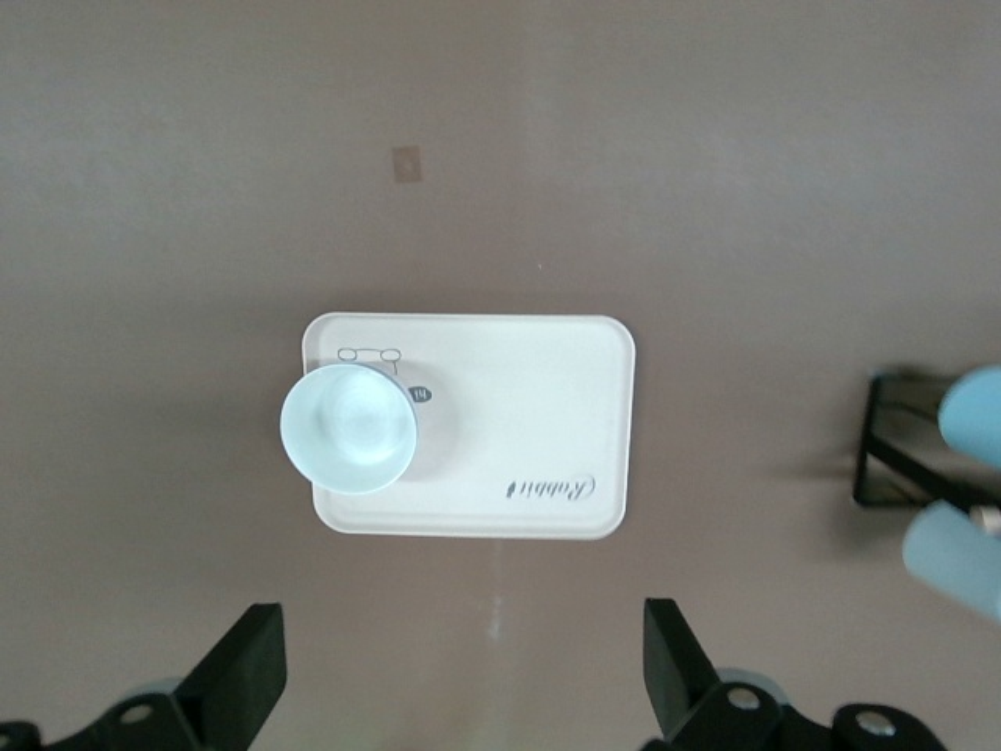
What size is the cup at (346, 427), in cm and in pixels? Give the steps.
True span: about 11.8 cm
Opposite edges: (280, 427), (416, 427)
Apparent span = 416 - 280 = 136 px
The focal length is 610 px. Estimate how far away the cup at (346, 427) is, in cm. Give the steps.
Distance from the camera = focal length * true span / apparent span = 610 * 11.8 / 136 = 52.9 cm
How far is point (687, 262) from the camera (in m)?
0.540
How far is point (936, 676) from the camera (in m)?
0.638
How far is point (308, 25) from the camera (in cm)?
50.0
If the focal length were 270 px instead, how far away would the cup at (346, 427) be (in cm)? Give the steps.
Distance from the camera = focal length * true span / apparent span = 270 * 11.8 / 136 = 23.4 cm
